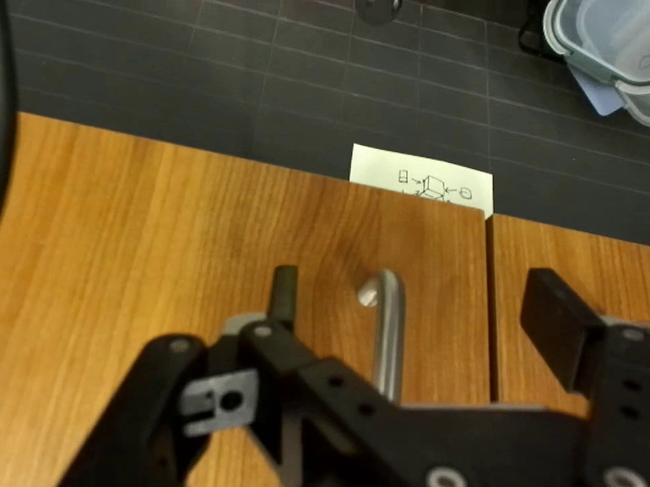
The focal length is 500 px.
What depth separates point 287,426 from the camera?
9.8 cm

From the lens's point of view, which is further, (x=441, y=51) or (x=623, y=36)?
(x=441, y=51)

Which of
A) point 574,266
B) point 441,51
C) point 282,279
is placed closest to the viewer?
point 282,279

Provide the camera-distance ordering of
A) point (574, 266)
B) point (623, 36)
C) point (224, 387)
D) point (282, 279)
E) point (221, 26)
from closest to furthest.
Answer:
point (224, 387)
point (282, 279)
point (574, 266)
point (623, 36)
point (221, 26)

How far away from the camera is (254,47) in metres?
0.632

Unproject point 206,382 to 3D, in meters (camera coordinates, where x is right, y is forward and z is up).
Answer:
(-0.026, 0.108, -0.030)

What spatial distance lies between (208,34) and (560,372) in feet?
1.993

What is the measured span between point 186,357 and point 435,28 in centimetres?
70.8

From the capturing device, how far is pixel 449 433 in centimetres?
8.8

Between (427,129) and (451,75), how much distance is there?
3.93 inches

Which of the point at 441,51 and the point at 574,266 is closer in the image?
the point at 574,266

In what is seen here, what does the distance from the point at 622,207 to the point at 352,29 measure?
1.420ft

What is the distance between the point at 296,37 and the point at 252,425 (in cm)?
61.8

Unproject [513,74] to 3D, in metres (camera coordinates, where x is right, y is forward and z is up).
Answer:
(0.267, 0.706, 0.240)

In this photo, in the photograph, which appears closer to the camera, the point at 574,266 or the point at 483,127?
the point at 574,266

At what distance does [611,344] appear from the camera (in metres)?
0.117

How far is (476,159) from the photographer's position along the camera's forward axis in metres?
0.642

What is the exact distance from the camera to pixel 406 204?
219 millimetres

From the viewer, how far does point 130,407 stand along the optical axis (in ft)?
0.300

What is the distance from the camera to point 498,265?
8.59 inches

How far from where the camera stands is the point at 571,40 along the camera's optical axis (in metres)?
0.563

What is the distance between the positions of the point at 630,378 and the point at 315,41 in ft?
2.081

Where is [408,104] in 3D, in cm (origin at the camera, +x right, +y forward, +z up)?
(10.9, 65.1, 18.2)
